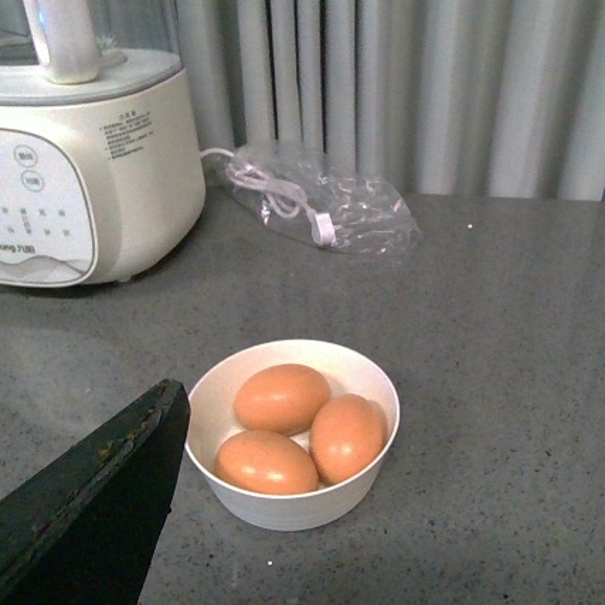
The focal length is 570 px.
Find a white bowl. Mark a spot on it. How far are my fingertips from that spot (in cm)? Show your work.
Where the fingertips would meet: pixel (405, 398), depth ≈ 10.0 cm
White bowl: pixel (349, 371), depth ≈ 35.6 cm
Forward = object depth − fingertip depth = 35.6 − 10.0 = 25.6 cm
Right of the fingertips ≈ -1.5 cm
Down from the fingertips ≈ 4.0 cm
Straight-line distance = √(forward² + right² + down²) = √(25.6² + (-1.5)² + 4.0²) = 26.0 cm
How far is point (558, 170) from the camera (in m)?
0.728
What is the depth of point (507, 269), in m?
0.547
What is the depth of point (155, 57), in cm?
52.6
